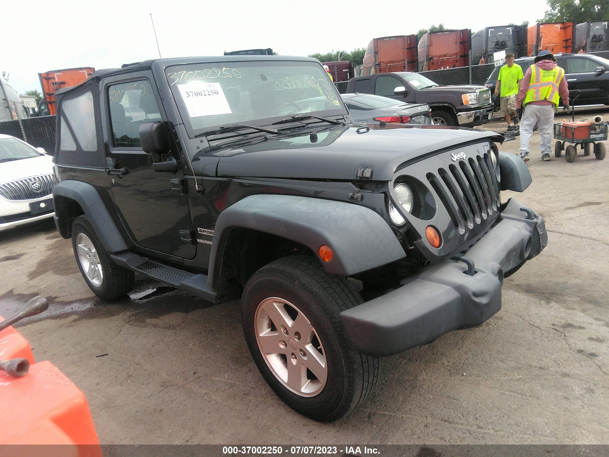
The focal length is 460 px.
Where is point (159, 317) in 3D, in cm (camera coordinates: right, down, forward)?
(-124, 76, 391)

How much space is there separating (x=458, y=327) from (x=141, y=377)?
2.10 m

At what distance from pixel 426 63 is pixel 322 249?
18.9 m

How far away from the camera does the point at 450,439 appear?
2227 mm

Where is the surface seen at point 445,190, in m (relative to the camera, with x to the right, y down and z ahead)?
(0.74, -0.20, 2.40)

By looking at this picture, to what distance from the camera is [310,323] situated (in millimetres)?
2191

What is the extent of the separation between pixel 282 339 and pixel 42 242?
19.5 feet

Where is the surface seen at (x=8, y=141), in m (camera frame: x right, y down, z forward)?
(-5.29, -1.55, 8.18)

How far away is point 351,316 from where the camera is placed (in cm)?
197

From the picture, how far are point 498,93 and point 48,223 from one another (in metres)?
11.0

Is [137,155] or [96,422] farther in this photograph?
[137,155]

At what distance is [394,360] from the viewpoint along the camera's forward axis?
115 inches

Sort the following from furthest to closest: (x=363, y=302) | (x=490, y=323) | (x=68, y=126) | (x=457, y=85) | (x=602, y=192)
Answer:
(x=457, y=85)
(x=602, y=192)
(x=68, y=126)
(x=490, y=323)
(x=363, y=302)

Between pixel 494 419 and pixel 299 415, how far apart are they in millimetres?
1013

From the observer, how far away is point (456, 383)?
8.67 ft

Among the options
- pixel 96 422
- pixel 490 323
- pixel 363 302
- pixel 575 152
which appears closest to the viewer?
pixel 363 302

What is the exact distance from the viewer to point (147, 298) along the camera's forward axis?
437 centimetres

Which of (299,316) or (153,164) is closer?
(299,316)

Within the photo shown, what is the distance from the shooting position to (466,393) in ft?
8.37

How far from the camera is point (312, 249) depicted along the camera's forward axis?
203 cm

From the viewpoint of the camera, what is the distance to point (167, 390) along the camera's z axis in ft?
9.43

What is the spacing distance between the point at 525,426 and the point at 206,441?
1615 mm

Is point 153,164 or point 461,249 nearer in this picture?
point 461,249
